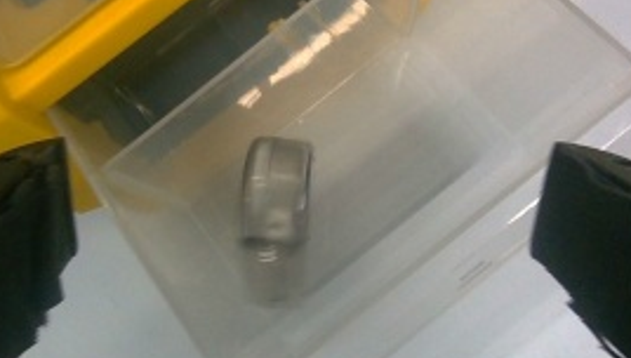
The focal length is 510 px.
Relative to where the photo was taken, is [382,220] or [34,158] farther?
[382,220]

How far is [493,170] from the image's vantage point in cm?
21.9

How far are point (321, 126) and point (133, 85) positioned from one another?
9.0 centimetres

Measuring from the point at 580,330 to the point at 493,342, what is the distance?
0.03 meters

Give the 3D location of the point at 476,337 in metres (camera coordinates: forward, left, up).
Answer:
(0.208, -0.061, -0.061)

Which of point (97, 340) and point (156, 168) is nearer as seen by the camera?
point (156, 168)

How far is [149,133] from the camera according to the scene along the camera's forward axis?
12.7 centimetres

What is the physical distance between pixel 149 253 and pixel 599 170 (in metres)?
0.10

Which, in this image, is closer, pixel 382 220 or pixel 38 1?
pixel 38 1

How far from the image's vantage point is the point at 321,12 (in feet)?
0.45

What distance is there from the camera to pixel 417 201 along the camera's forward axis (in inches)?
8.63

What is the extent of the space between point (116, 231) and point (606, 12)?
9.23 inches

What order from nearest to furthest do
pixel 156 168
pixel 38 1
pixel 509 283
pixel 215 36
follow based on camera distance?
pixel 38 1
pixel 156 168
pixel 509 283
pixel 215 36

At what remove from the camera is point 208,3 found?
0.24 meters

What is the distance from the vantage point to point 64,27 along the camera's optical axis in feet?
0.37

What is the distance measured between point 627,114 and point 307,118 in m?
0.13

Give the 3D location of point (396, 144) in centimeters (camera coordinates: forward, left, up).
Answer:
(22.4, -3.4, 1.5)

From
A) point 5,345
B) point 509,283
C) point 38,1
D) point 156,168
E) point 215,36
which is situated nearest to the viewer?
point 5,345

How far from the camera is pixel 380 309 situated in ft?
0.39

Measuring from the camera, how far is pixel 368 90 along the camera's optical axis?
23.0 centimetres

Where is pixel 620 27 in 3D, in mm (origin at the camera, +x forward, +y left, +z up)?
(225, -127, 64)

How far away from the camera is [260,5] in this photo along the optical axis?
234mm
